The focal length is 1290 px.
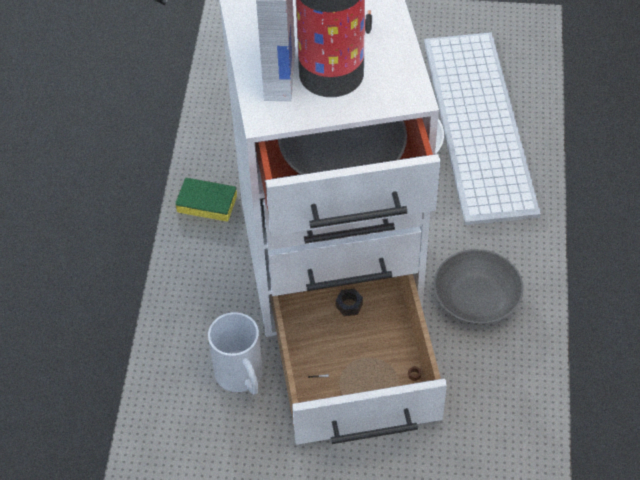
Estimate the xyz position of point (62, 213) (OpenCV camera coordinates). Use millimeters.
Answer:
(-645, -66, 3240)

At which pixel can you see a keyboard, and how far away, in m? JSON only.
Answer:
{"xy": [480, 130], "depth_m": 2.299}

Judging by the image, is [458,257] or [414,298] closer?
[414,298]

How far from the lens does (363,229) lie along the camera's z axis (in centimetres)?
181.2

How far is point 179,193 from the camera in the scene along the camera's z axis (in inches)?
87.29

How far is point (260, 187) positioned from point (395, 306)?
409 millimetres

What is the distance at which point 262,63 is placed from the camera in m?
1.66

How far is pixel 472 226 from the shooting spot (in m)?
2.20

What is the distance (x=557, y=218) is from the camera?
2.20m

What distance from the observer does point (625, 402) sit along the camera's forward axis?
289.6 cm

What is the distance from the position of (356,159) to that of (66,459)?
1.34m

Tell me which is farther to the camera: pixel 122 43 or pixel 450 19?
pixel 122 43

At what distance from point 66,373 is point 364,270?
48.56 inches

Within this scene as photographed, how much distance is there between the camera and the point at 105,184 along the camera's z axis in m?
3.29

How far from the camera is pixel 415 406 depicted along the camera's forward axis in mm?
1918

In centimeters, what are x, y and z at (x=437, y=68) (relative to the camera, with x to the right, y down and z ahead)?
(21.7, -31.7, 239.0)

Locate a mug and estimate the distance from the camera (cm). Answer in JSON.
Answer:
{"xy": [234, 340], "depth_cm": 203.1}

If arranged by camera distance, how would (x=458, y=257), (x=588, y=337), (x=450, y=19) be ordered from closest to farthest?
(x=458, y=257), (x=450, y=19), (x=588, y=337)

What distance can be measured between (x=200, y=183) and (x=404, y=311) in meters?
0.43
